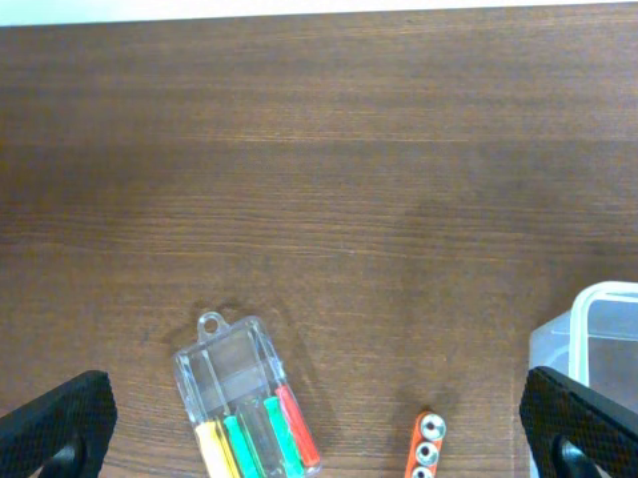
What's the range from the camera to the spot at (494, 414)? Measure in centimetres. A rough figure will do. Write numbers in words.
twenty-nine centimetres
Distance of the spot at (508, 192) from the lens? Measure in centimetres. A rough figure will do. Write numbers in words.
thirty-five centimetres
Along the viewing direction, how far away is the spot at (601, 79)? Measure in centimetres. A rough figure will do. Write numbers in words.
thirty-seven centimetres
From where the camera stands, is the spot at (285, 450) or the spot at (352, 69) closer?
the spot at (285, 450)
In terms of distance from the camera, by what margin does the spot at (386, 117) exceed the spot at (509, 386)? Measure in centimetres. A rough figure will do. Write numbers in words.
eight centimetres
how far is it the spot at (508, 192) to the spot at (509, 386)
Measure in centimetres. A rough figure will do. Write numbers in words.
fifteen centimetres
